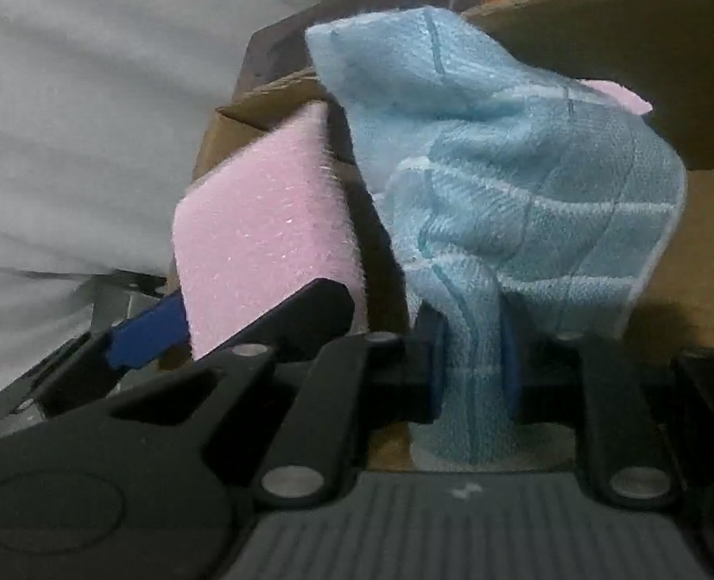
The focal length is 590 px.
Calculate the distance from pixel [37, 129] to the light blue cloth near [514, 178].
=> 117.0 centimetres
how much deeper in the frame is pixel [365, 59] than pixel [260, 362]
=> 3.9 centimetres
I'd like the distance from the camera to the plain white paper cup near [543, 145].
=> not in this picture
